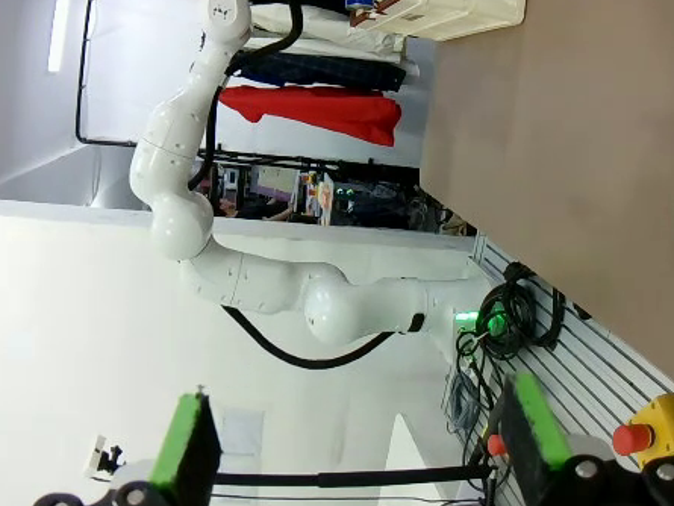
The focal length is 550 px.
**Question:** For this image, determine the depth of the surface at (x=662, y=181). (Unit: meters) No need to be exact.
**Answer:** Its depth is about 0.47 m.

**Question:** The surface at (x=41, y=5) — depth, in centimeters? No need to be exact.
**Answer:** I'd estimate 247 cm.

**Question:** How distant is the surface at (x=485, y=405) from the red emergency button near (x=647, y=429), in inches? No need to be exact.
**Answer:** It's about 21 in.

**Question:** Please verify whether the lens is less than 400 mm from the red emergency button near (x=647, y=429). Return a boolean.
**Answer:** False

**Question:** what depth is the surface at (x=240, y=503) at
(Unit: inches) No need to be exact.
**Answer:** Close to 89 in.

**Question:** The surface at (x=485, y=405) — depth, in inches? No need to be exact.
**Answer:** The camera is 42 in from the surface at (x=485, y=405).

